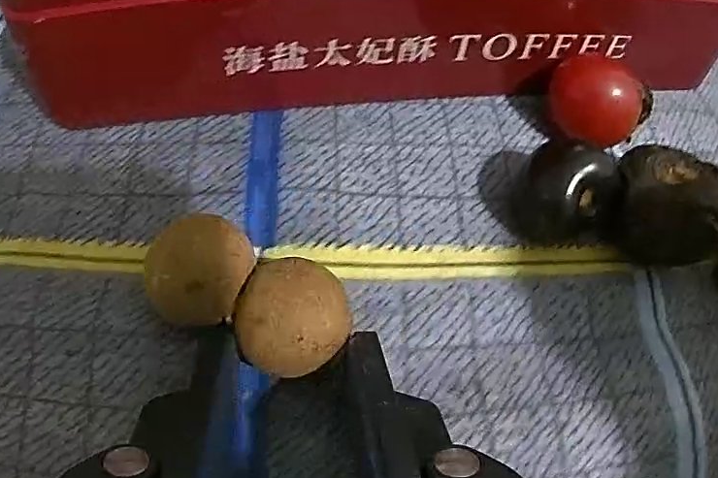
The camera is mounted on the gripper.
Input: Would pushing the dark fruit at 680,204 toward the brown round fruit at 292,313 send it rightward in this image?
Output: no
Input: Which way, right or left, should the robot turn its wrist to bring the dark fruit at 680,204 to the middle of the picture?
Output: right
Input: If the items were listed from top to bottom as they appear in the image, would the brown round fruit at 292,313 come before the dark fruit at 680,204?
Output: no
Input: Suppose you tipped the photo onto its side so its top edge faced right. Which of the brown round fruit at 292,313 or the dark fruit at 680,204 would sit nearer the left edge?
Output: the brown round fruit
